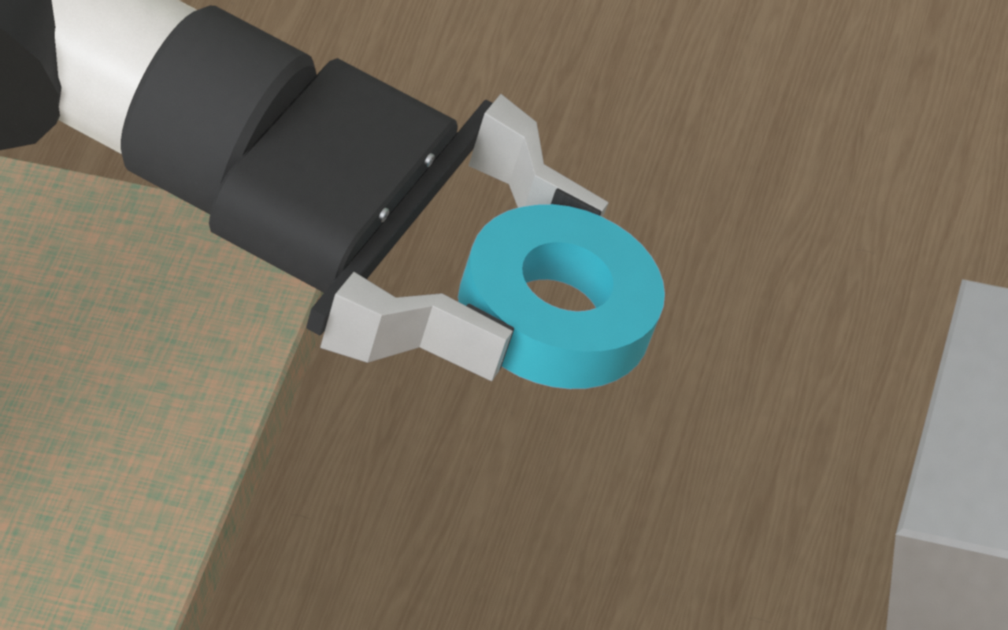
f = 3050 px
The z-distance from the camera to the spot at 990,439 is 227.3 cm.
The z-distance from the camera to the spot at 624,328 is 102.4 cm.
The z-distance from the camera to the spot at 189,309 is 150.8 cm.
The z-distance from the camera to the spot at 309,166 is 103.4 cm.
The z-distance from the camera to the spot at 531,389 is 260.5 cm.
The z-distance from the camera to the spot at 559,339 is 101.4 cm.
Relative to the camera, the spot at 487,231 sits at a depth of 104.1 cm.
